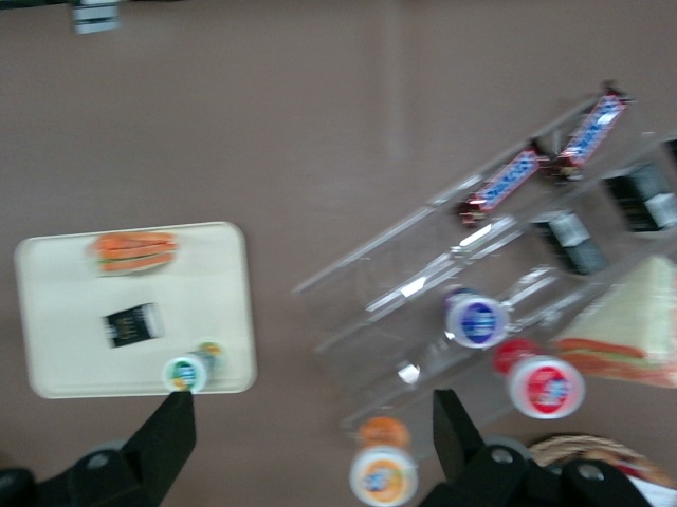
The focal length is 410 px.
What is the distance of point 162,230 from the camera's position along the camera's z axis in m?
0.63

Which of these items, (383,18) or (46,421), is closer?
(383,18)

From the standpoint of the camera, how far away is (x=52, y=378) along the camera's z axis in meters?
0.67

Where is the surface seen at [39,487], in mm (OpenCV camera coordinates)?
(-72, 55, 96)

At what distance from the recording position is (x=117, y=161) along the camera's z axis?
63.7 centimetres

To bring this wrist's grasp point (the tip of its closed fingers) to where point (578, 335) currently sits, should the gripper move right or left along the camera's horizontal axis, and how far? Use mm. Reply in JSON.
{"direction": "right", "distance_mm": 250}

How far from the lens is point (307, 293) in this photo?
61.6 cm

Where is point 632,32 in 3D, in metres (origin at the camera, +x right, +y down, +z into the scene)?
(0.391, -0.301, 0.547)

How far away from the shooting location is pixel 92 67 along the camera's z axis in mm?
632

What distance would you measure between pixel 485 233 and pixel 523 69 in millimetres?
236

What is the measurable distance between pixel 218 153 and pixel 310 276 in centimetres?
23.4

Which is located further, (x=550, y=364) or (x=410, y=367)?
(x=410, y=367)

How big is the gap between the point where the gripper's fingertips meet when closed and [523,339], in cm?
37.9

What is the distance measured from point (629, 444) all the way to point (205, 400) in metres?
0.63

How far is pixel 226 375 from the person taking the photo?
63.5 cm

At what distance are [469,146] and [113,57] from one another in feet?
1.84

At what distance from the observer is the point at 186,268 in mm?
633

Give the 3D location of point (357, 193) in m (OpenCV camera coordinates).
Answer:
(0.020, -0.089, 0.600)

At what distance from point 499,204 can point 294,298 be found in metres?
0.33

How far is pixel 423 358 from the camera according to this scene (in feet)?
1.97

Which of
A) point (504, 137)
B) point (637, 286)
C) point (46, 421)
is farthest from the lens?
point (46, 421)

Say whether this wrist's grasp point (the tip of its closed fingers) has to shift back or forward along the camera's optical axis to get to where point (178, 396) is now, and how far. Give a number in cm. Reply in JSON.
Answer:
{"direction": "back", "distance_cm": 2.5}

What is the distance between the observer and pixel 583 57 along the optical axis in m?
0.56

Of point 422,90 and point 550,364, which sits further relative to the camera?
point 422,90

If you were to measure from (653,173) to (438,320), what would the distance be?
1.029 ft

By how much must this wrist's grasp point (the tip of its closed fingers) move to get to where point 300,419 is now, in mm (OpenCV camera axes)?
(-56, 203, 473)

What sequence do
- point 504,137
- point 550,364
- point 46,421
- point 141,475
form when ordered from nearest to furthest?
point 141,475
point 550,364
point 504,137
point 46,421
